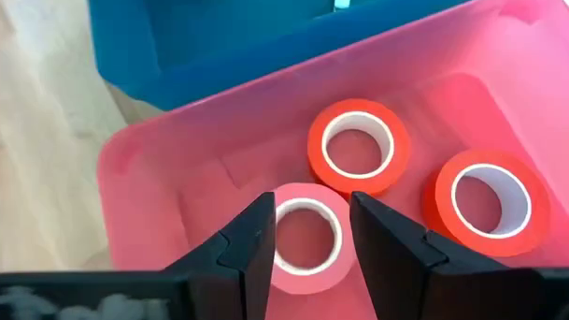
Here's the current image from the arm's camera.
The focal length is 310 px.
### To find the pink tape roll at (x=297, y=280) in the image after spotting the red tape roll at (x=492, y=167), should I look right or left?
left

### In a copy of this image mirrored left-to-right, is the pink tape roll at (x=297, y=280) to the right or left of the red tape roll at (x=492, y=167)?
right

